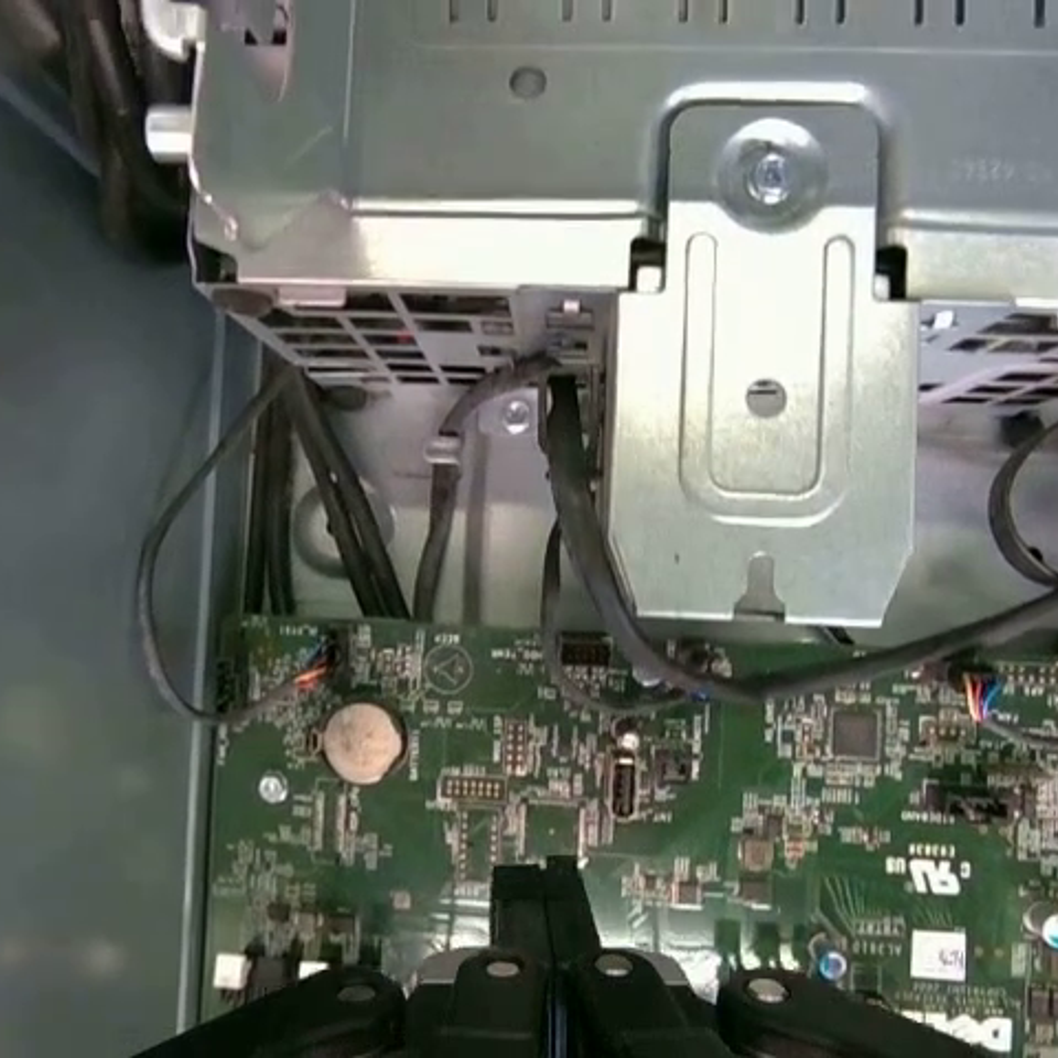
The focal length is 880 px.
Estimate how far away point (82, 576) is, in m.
0.164
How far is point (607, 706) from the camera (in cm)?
22.0
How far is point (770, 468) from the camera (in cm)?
13.9
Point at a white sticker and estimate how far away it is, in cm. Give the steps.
Location: (937, 953)
Opposite edges: (911, 956), (966, 956)
Size in the image = 966 - 911 = 55 px
Physical size ≈ 1.3 cm
Distance = focal length × physical size / size in the image = 880 × 1.3 / 55 = 20.8 cm
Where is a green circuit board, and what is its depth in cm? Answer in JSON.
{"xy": [849, 825], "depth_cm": 21.6}
